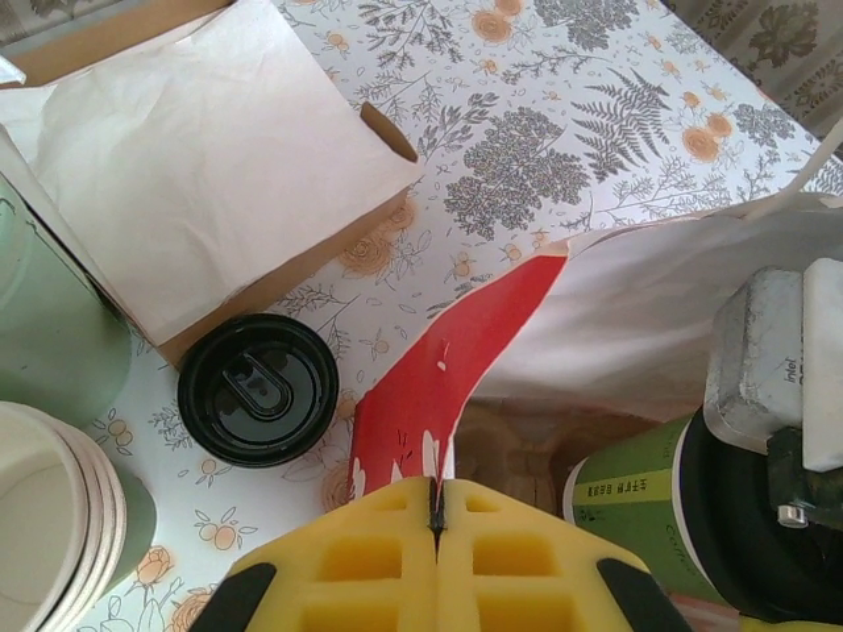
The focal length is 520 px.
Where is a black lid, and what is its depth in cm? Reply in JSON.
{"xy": [258, 382], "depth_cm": 31.4}
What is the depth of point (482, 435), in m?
0.31
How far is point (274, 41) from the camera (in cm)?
36.7
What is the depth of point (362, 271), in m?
0.38
